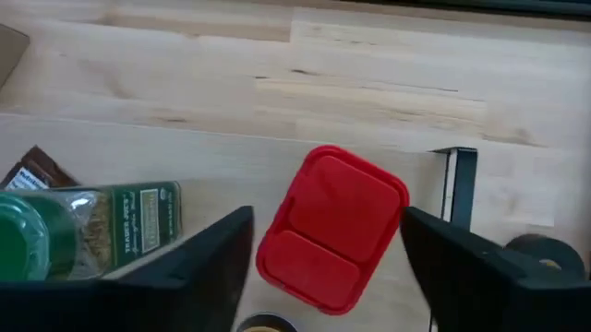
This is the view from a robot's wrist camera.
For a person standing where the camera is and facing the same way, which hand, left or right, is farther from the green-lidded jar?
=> right
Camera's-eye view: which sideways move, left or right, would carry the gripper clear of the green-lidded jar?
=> right
